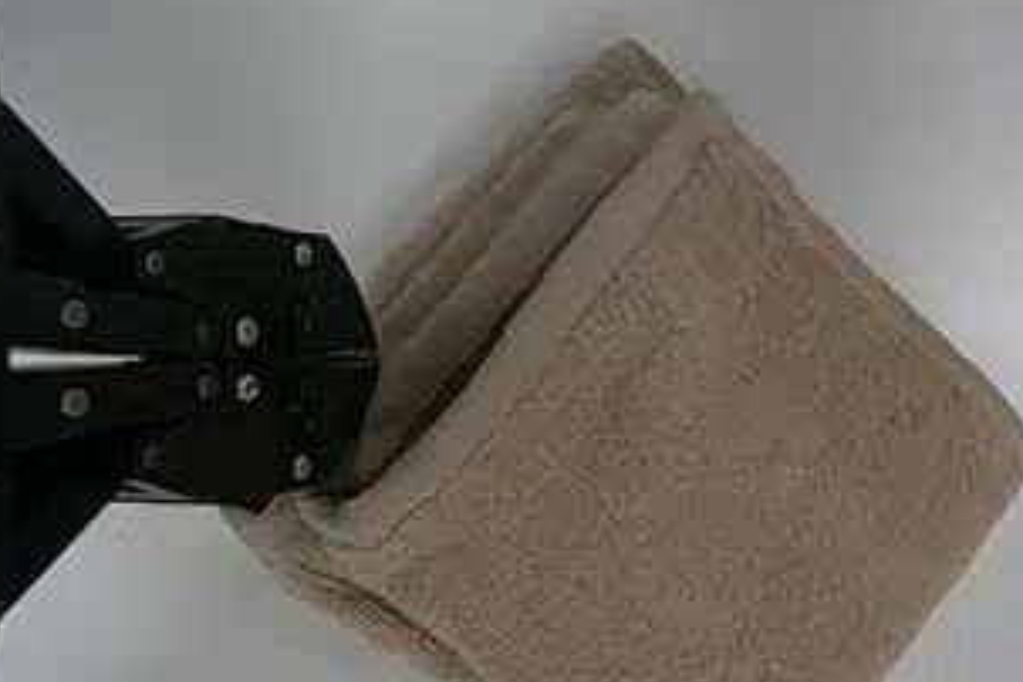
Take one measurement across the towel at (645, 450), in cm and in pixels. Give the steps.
Actual size ≈ 22.7 cm
Endpoints: (389, 258), (905, 645)
Size in pixels = √((905 - 389)² + (645 - 258)²) = 645 px
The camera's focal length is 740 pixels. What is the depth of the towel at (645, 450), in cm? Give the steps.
Distance = focal length · actual size / size in pixels = 740 · 22.7 / 645 = 26.0 cm
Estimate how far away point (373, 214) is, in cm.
23.8
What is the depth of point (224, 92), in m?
0.228
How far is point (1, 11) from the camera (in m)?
0.213
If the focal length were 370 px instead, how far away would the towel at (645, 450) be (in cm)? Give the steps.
Distance = focal length · actual size / size in pixels = 370 · 22.7 / 645 = 13.0 cm
